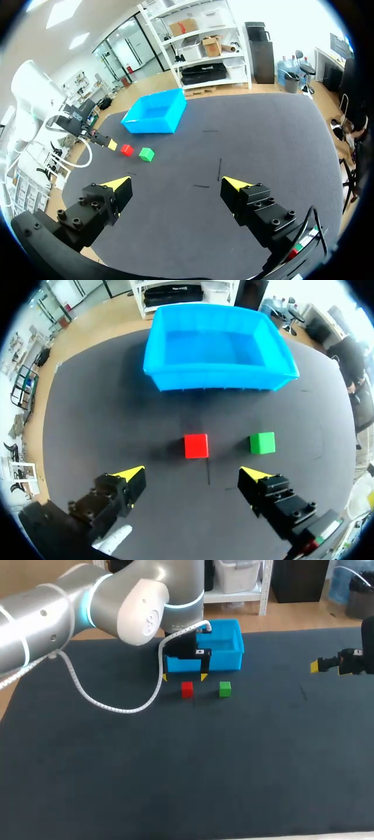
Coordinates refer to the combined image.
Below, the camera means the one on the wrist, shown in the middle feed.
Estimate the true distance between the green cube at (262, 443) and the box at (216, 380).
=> 11.2 centimeters.
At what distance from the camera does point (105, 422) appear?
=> 20.2 centimeters.
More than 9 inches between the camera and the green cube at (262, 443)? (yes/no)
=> No.
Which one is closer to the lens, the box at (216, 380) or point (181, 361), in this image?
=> The box at (216, 380).
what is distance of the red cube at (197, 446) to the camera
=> 16.3 centimeters.
